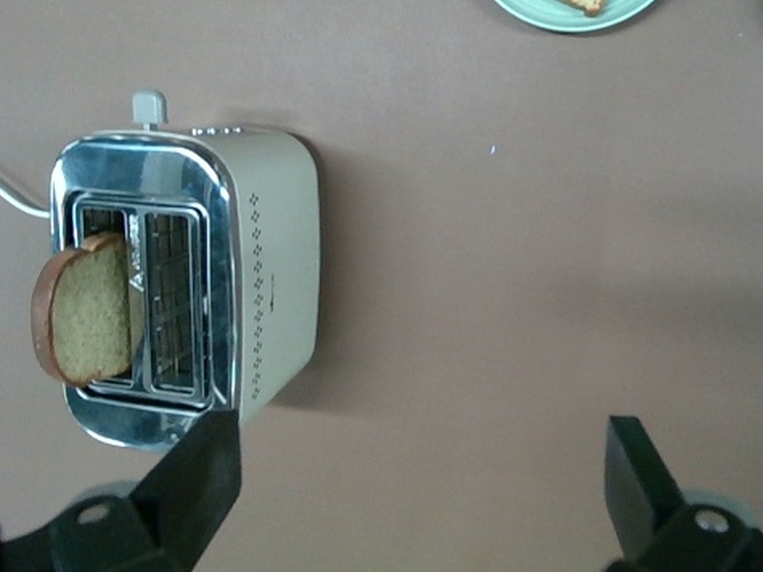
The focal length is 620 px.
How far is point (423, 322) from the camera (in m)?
0.618
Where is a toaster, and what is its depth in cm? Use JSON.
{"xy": [212, 206], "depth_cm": 44.0}
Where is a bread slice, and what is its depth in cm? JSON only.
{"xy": [81, 294], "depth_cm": 44.0}
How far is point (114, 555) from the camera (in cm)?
9.6
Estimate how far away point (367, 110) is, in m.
0.593
